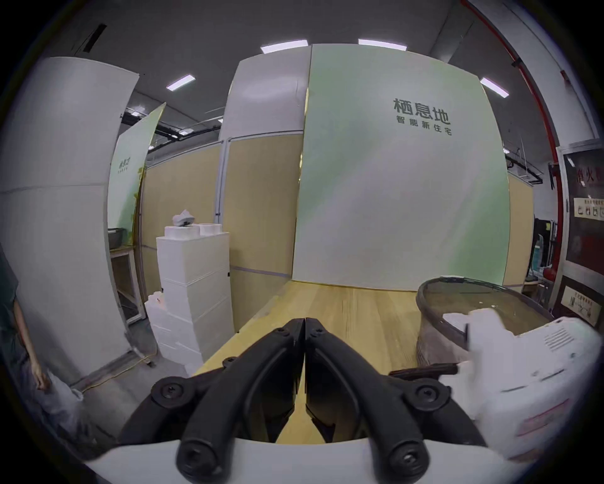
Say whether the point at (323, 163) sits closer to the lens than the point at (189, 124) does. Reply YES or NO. YES
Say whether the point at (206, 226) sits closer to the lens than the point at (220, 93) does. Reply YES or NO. YES
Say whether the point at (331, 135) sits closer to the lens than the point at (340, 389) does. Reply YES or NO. NO
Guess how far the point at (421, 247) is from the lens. I'd say 63 centimetres.
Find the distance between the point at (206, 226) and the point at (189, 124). About 757 centimetres.
